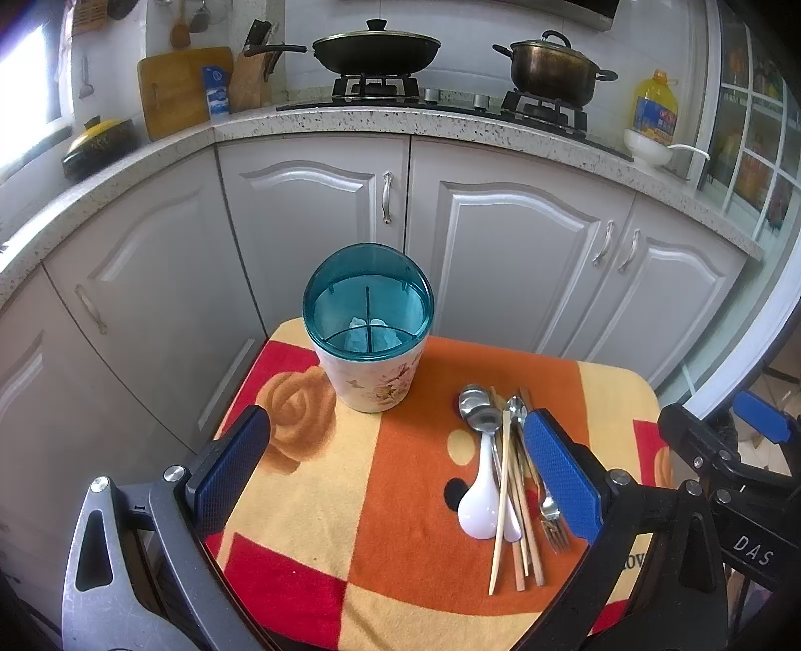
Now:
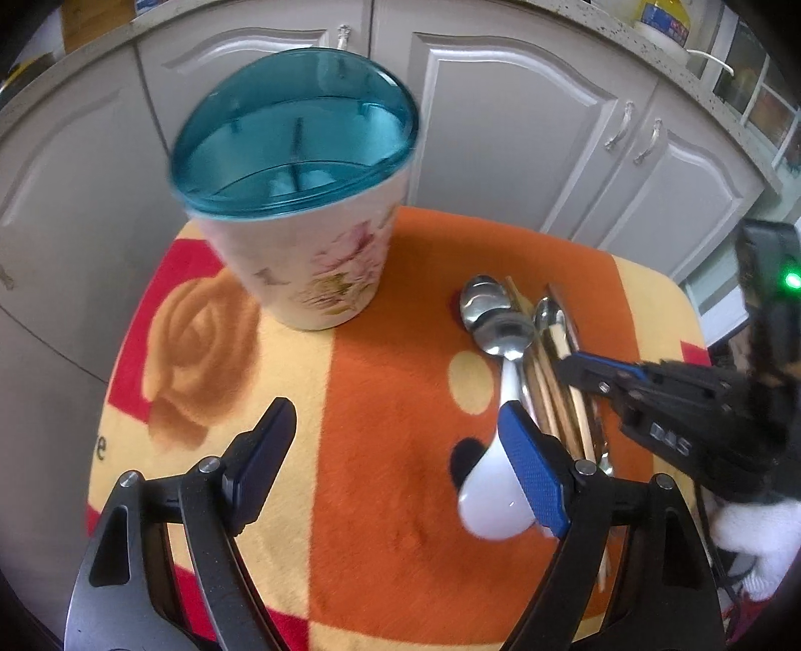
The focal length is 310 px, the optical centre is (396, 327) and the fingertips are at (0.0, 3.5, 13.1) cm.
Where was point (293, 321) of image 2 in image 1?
[359, 407]
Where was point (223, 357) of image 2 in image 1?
[311, 423]
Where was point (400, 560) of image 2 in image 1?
[410, 545]
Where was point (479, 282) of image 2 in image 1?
[471, 390]
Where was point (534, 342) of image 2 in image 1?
[503, 426]
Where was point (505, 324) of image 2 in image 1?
[485, 415]
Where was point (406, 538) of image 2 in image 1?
[415, 532]
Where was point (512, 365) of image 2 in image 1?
[488, 438]
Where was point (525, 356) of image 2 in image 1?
[496, 433]
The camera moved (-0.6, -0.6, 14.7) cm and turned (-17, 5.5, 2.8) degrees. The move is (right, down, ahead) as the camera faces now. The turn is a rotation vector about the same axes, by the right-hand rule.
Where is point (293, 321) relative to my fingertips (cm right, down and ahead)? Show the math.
In image 1: (359, 407)
Lens distortion: too large to triangulate
Depth by eye ~ 18.7 cm
Right of the camera ~ -6.4 cm
Down from the camera ~ -0.4 cm
From the fingertips = (right, down, depth) - fingertips = (-6.4, -0.4, 18.7) - (0.0, 3.5, 13.1) = (-6.4, -3.9, 5.6) cm
Is that point where the fingertips would close? no
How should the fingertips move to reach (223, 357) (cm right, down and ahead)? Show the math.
In image 1: (311, 423)
Lens distortion: too large to triangulate
Depth by eye ~ 18.4 cm
Right of the camera ~ -11.6 cm
Down from the camera ~ 2.0 cm
From the fingertips = (right, down, depth) - fingertips = (-11.6, 2.0, 18.4) - (0.0, 3.5, 13.1) = (-11.6, -1.5, 5.3) cm
Is that point where the fingertips would close? no
